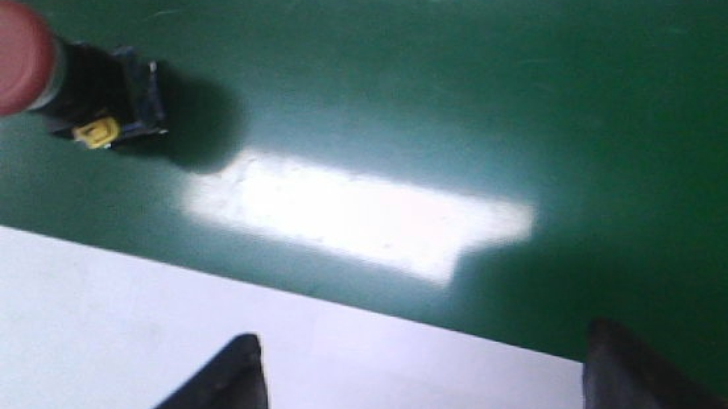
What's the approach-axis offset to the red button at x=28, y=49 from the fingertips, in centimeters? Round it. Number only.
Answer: 8
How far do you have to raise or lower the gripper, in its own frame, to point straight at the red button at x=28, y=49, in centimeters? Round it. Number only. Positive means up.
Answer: 5
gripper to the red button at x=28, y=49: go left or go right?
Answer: left
